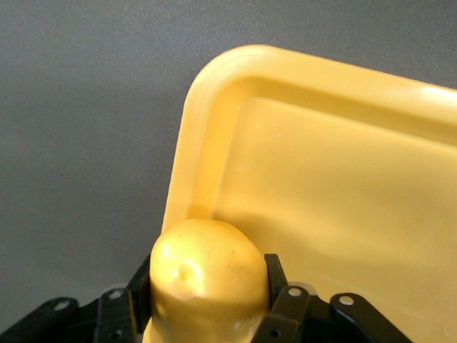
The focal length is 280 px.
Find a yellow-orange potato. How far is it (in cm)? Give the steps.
Position in the image: (203, 261)
Edge pixels: (150, 281), (268, 281)
Apparent size = 268 − 150 = 118 px
True size ≈ 5.6 cm
Depth = focal length × true size ÷ apparent size = 280 × 5.6 ÷ 118 = 13.3 cm
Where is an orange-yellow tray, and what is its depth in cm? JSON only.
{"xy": [343, 179], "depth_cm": 16.3}
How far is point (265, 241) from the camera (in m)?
0.179
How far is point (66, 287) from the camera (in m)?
0.235
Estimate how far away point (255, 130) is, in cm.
16.5
